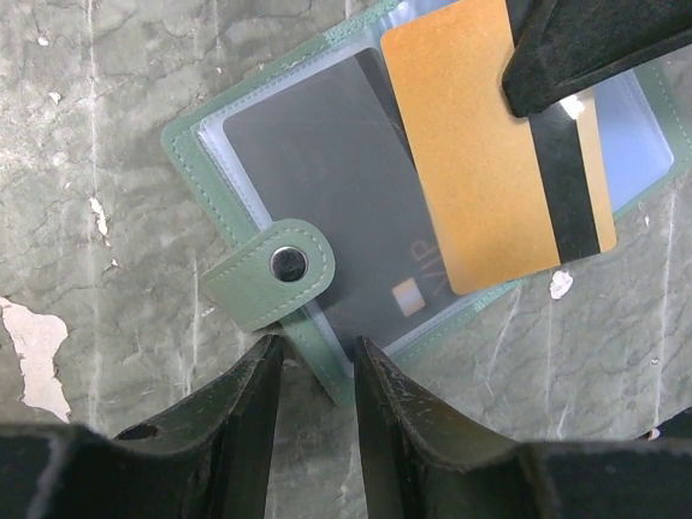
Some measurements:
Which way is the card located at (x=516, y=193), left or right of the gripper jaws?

right

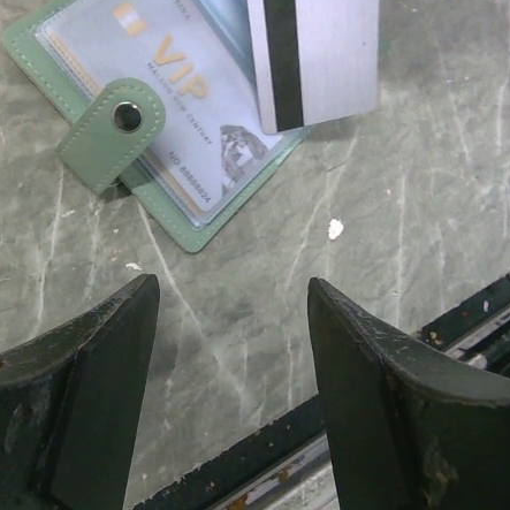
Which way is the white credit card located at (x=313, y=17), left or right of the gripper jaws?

right

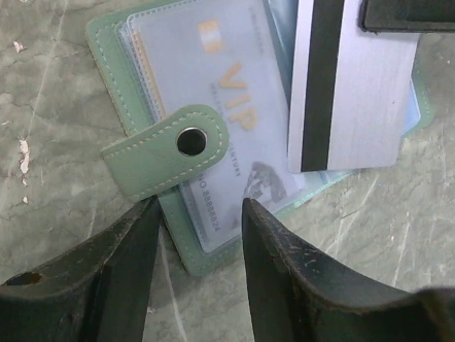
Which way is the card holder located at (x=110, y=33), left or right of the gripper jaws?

left

